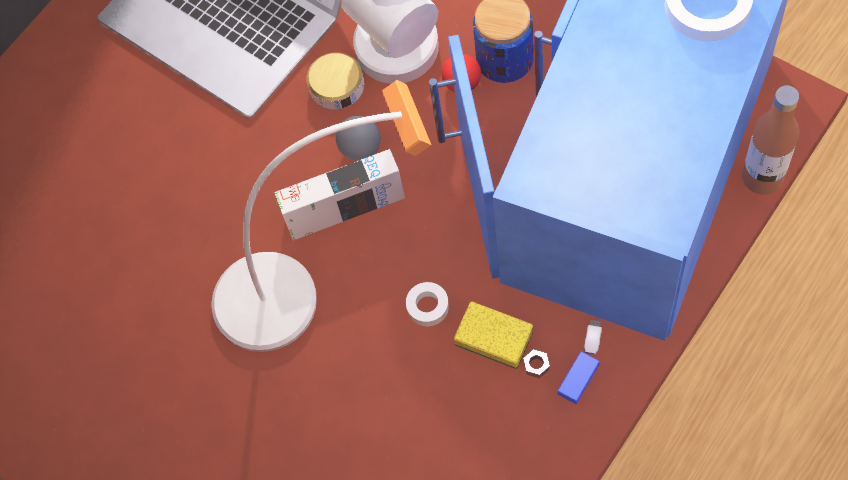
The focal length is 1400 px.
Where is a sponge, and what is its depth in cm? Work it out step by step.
Location: (493, 335)
Edge pixels: (461, 322), (526, 347)
Size in the image = √((526 - 461)² + (347 - 322)²) = 70 px
True size ≈ 9.7 cm
Depth = focal length × true size / size in the image = 1400 × 9.7 / 70 = 194.0 cm
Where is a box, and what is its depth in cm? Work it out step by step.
Location: (340, 194)
Edge pixels: (283, 216), (399, 173)
Size in the image = √((399 - 283)² + (216 - 173)²) = 124 px
True size ≈ 17.5 cm
Depth = focal length × true size / size in the image = 1400 × 17.5 / 124 = 197.6 cm
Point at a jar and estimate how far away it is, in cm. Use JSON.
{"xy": [503, 39], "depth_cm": 201.3}
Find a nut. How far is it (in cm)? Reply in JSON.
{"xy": [539, 356], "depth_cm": 192.4}
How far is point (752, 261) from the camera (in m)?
2.879
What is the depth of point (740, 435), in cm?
273.2
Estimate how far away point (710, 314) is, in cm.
283.9
